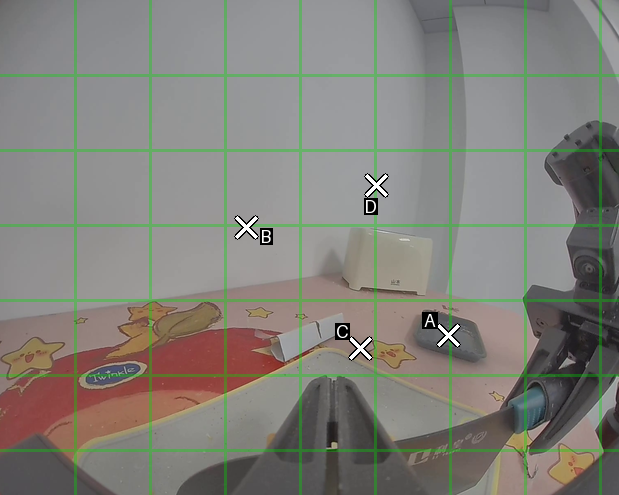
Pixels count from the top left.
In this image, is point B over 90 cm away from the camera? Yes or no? No
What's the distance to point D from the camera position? 80.8 cm
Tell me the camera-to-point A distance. 27.8 cm
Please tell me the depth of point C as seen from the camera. 24.6 cm
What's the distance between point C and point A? 16.0 cm
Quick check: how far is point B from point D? 57.5 cm
